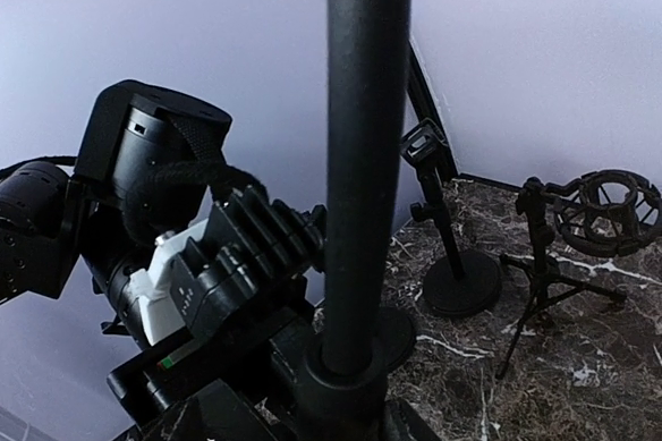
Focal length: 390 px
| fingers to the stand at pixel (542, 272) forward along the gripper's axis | 241 mm |
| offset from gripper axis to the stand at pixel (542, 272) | 276 mm to the right, 118 mm down |
